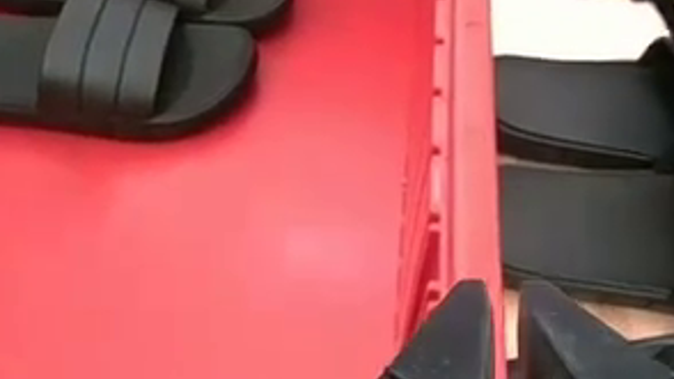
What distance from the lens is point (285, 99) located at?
21.87 inches

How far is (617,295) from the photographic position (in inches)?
17.77

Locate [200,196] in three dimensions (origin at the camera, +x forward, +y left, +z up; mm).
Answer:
(504, 87, -4)

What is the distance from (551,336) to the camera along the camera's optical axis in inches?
3.25

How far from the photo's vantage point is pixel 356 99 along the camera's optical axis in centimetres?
55.6

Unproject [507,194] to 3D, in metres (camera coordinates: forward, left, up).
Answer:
(0.492, -0.116, -0.003)

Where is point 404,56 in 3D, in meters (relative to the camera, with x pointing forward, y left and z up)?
(0.584, -0.055, 0.105)

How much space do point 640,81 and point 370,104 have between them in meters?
0.211

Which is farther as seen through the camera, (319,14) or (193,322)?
(319,14)

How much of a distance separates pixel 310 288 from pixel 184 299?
74 millimetres

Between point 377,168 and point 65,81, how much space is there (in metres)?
0.209

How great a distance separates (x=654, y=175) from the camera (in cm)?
49.8

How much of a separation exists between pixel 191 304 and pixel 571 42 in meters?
0.394

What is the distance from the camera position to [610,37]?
637 millimetres

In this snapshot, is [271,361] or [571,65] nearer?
[271,361]

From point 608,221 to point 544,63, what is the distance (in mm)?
146

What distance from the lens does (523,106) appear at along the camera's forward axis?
1.735 feet

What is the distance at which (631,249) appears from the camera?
0.464 m

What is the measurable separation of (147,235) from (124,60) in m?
0.119

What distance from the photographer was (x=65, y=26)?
516 millimetres

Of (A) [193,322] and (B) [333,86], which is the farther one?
(B) [333,86]
